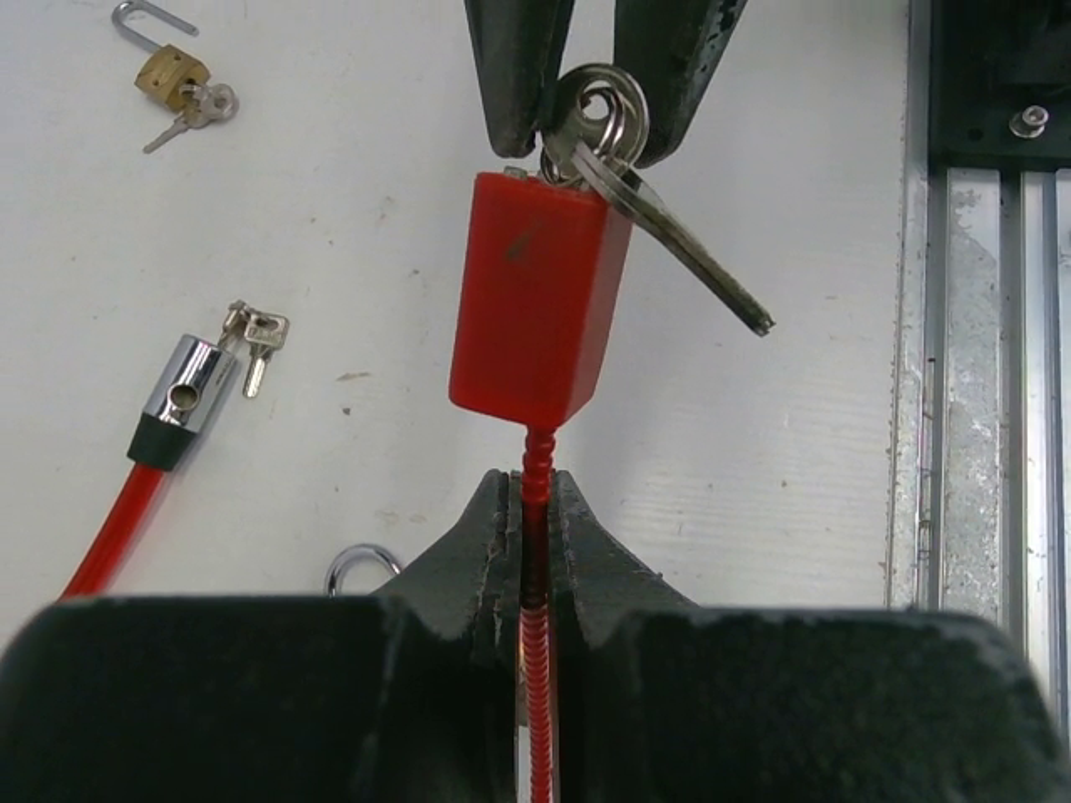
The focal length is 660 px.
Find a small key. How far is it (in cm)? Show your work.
Location: (265, 330)
Endpoints: (249, 398), (270, 313)
Span in the image = sqrt((270 - 249)^2 + (398 - 313)^2) = 88 px
True span ≈ 4.1 cm
Depth = focal length * true span / span in the image = 660 * 4.1 / 88 = 30.7 cm
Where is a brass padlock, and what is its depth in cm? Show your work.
Location: (169, 71)
Endpoints: (153, 100), (189, 56)
Span in the image = sqrt((189 - 153)^2 + (100 - 56)^2) = 57 px
True span ≈ 3.0 cm
Depth = focal length * true span / span in the image = 660 * 3.0 / 57 = 34.7 cm
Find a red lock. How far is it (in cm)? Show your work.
Location: (548, 246)
Endpoints: (510, 420), (557, 187)
Span in the image = sqrt((557 - 510)^2 + (420 - 187)^2) = 238 px
True span ≈ 3.1 cm
Depth = focal length * true span / span in the image = 660 * 3.1 / 238 = 8.6 cm
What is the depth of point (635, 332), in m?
0.288
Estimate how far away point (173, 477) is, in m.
0.302
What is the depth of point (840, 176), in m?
0.293
